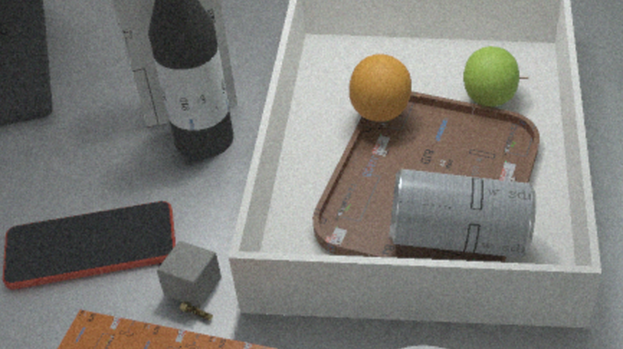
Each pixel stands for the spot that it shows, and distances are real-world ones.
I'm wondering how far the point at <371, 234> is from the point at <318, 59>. Best guess: 26.9 cm.
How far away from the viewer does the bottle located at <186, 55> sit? Its depth is about 87.1 cm.
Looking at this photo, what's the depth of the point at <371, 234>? 86.9 cm from the camera.
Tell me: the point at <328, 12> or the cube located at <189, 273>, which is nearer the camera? The cube located at <189, 273>, I think.
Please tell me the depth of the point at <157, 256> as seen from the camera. Close to 86.7 cm.
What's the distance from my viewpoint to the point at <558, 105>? The depth is 98.1 cm.
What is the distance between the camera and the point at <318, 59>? 106.0 cm.
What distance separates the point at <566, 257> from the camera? Somewhere near 83.6 cm.
